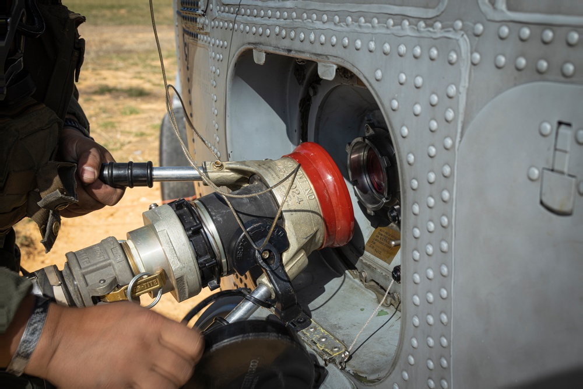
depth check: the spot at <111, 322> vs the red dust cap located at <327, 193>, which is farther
Of the spot at <111, 322> and the red dust cap located at <327, 193>, the camera is farther from the red dust cap located at <327, 193>.
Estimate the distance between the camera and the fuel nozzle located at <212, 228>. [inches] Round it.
The fuel nozzle located at <212, 228> has a depth from the camera of 35 inches.
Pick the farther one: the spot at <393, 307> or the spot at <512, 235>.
Of the spot at <393, 307> and the spot at <512, 235>, the one farther from the camera is the spot at <393, 307>.
